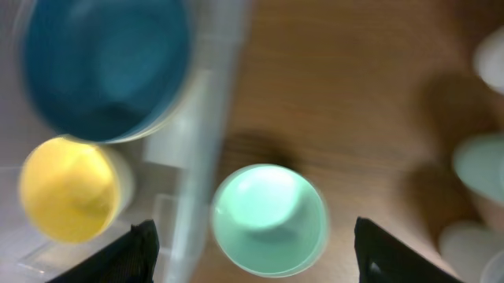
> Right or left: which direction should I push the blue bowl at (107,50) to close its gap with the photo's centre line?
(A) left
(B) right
B
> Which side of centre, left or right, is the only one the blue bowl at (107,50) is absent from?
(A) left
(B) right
B
